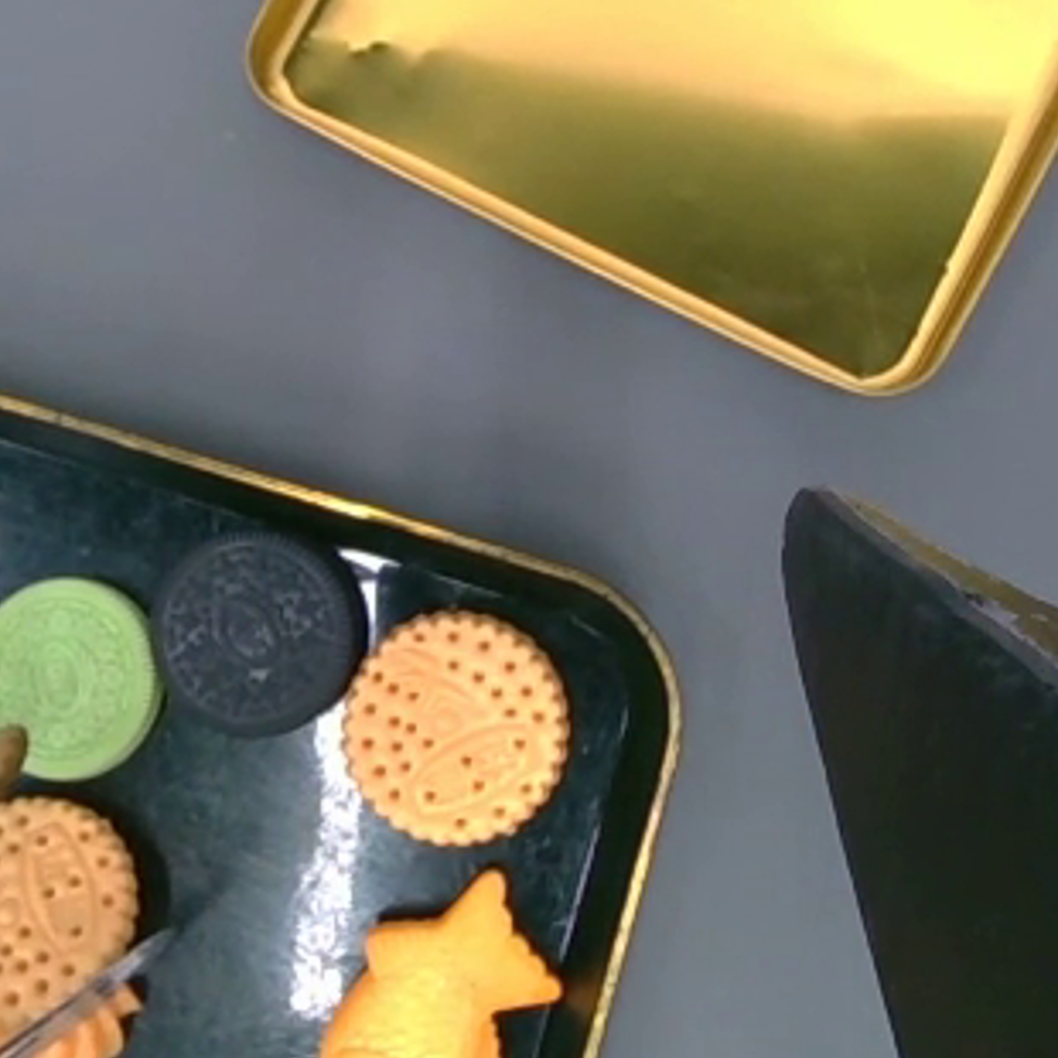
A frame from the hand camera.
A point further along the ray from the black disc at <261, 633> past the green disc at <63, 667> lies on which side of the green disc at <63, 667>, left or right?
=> left
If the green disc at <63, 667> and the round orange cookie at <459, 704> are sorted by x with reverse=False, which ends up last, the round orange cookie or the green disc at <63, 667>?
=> the round orange cookie
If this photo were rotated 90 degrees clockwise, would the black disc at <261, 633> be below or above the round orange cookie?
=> above
